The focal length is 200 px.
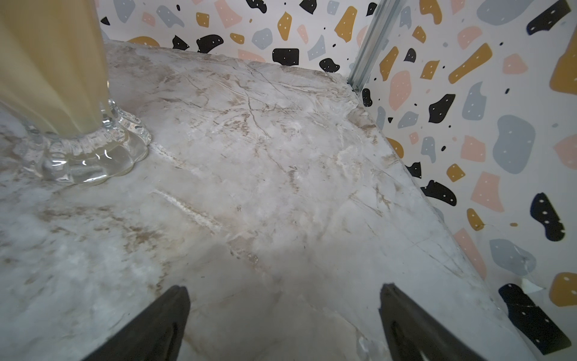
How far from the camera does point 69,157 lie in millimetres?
158

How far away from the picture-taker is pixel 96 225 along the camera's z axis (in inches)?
5.99

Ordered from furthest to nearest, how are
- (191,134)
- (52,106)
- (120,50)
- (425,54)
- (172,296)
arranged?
(425,54), (120,50), (191,134), (52,106), (172,296)

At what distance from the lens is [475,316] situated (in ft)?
0.574

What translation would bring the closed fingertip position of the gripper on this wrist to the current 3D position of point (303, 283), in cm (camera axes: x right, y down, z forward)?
(1.5, 2.6, 6.5)

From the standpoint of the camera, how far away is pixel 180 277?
144 millimetres

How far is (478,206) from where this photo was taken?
255 mm

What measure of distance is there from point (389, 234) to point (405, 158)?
20.4cm

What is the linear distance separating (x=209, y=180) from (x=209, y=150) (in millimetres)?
39

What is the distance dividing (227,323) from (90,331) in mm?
78

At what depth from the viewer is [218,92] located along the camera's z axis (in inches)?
11.42

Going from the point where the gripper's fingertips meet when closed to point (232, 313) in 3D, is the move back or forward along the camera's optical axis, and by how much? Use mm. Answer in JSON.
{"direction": "forward", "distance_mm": 43}

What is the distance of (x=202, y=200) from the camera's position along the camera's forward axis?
0.603 feet

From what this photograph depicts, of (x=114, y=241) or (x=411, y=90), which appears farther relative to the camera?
(x=411, y=90)

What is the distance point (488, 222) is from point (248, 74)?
38.8 cm

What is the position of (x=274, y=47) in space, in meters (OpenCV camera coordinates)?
(-0.019, -0.243, 0.401)

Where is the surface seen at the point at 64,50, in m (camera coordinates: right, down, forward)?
(-0.123, -0.068, 0.113)

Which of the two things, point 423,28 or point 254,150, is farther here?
point 423,28

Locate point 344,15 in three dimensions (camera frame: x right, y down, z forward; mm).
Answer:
(115, -290, 383)

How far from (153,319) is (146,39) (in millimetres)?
439

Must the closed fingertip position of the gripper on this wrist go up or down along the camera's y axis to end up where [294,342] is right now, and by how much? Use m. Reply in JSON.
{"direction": "down", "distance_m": 0.052}

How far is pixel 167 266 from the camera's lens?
0.147 m

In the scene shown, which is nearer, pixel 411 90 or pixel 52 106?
pixel 52 106

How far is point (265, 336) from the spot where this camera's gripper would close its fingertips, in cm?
6.3

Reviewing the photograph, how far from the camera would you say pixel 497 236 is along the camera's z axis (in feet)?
0.779

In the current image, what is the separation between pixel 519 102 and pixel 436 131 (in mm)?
91

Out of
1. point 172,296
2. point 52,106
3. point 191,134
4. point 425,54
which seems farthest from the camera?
point 425,54
